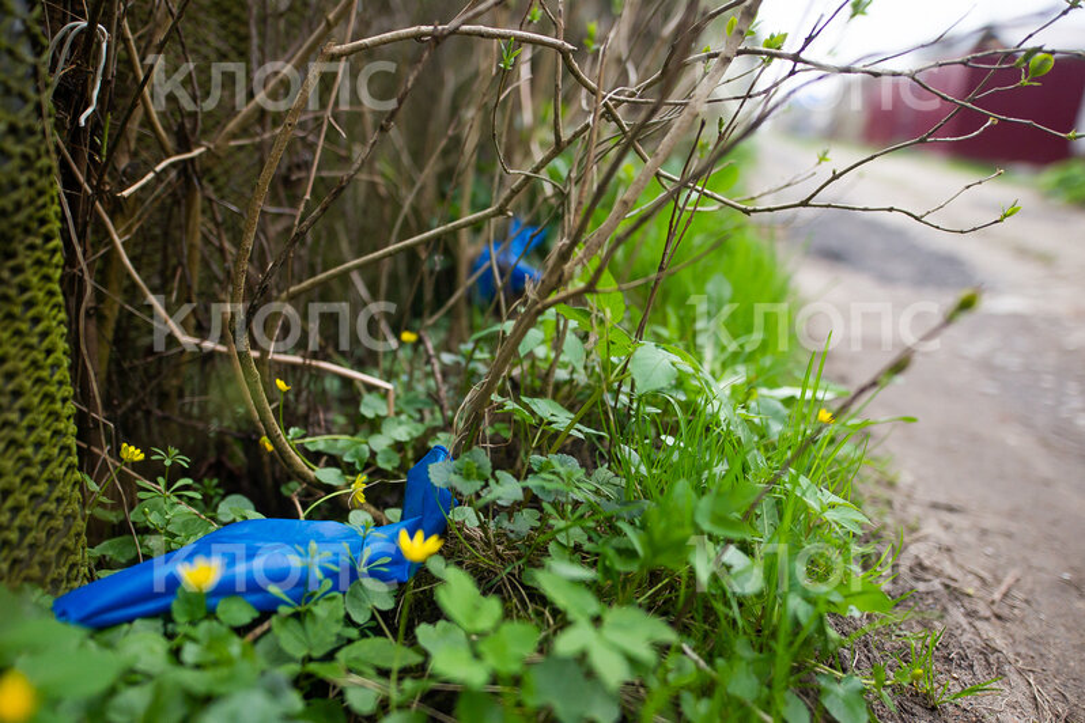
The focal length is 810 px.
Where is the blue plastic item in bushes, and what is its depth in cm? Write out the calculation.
Pixel: (268, 559)
Edge pixels: (56, 613), (450, 510)
Size in pixels = √((450 − 56)² + (613 − 510)²) = 407 px
Physical size ≈ 25.0 cm
Distance = focal length × physical size ÷ size in pixels = 810 × 25.0 ÷ 407 = 49.8 cm
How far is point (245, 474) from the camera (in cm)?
77.3
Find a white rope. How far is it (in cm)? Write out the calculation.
Pixel: (67, 49)
Edge pixels: (74, 23), (86, 124)
Size in pixels = √((86 − 74)² + (124 − 23)²) = 102 px
Physical size ≈ 7.0 cm
Distance = focal length × physical size ÷ size in pixels = 810 × 7.0 ÷ 102 = 55.6 cm
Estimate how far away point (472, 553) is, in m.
0.560
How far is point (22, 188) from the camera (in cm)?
44.2
